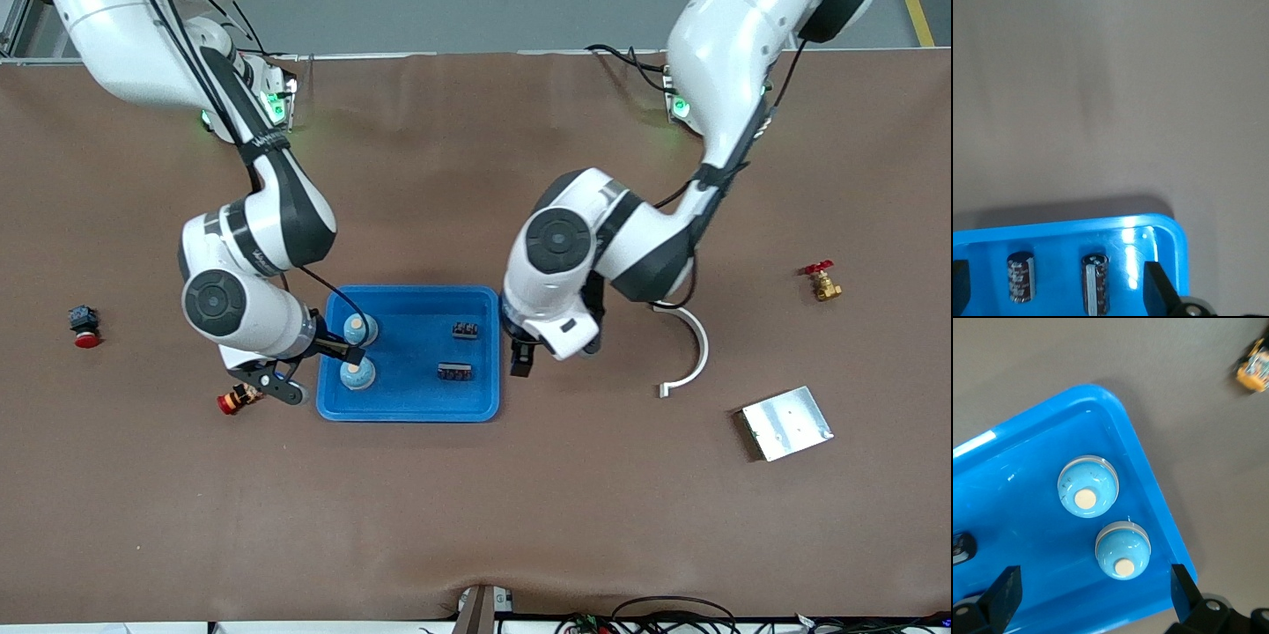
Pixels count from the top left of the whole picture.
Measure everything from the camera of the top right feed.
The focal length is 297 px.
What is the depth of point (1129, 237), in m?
0.327
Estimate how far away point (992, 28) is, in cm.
28.8
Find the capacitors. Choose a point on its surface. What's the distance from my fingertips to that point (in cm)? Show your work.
Where the fingertips would meet: pixel (1056, 276), depth ≈ 16.4 cm
Capacitors: pixel (1020, 276), depth ≈ 30.8 cm
Ahead = object depth − fingertip depth = 30.8 − 16.4 = 14.4 cm
Right of the fingertips ≈ -4.7 cm
Down from the fingertips ≈ 5.4 cm
Total distance = √(ahead² + right² + down²) = √(14.4² + (-4.7)² + 5.4²) = 16.1 cm
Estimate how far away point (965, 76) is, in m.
0.298
